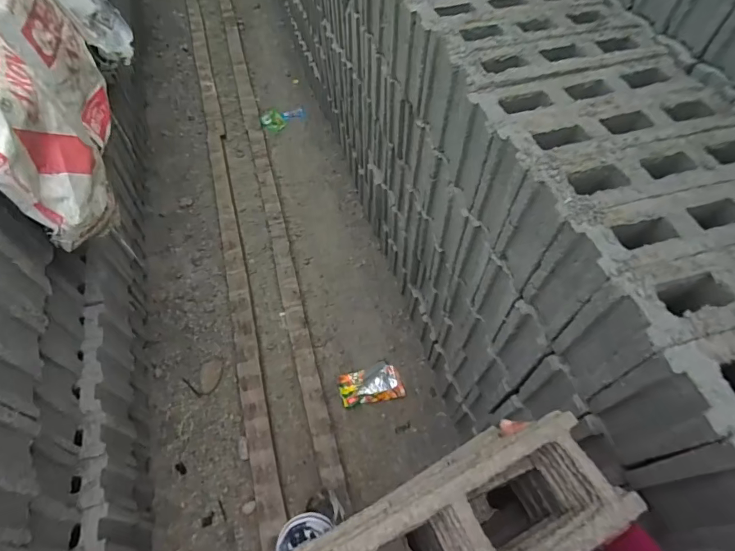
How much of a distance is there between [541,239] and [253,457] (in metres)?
1.080

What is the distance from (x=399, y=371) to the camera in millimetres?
1482

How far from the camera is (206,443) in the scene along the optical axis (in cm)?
135.1

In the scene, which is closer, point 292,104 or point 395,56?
point 395,56

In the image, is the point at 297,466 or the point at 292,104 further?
the point at 292,104

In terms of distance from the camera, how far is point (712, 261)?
0.513m

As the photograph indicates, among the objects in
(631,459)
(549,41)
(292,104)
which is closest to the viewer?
(631,459)

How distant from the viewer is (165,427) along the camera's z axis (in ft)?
4.503

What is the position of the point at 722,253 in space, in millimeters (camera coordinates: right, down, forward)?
(443, -27, 521)

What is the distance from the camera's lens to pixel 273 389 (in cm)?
143.5

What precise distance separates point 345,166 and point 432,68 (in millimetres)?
1173

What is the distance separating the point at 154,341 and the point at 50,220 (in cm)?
77.1

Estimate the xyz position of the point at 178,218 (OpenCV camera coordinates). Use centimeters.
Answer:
(-83.6, -25.3, 185.1)

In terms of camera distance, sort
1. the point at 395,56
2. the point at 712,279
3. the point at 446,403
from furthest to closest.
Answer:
the point at 446,403 > the point at 395,56 > the point at 712,279

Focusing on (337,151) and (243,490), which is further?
(337,151)

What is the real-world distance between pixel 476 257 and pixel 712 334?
0.439 m

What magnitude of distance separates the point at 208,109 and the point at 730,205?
231.3 cm

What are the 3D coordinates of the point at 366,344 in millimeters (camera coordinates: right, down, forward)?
(-2, 255, 1549)

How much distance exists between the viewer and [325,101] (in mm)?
2054

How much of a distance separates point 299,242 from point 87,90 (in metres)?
0.875

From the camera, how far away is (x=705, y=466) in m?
0.433

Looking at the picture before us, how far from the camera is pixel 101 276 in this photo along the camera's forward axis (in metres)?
1.137

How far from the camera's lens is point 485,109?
0.679 meters
